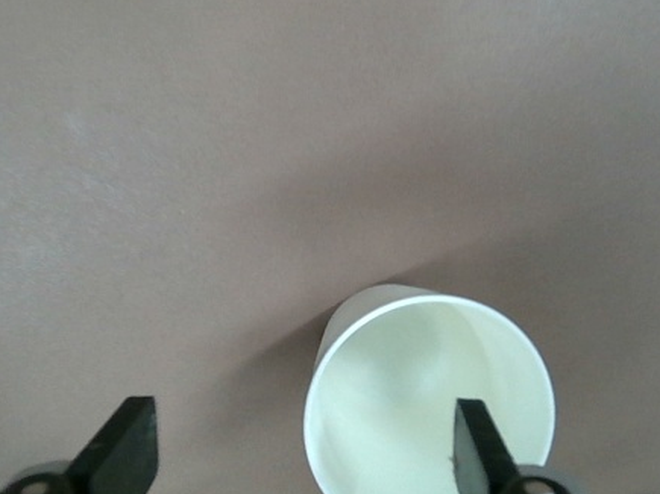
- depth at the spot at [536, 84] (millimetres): 253
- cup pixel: [413, 450]
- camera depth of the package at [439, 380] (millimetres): not in view
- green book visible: 0
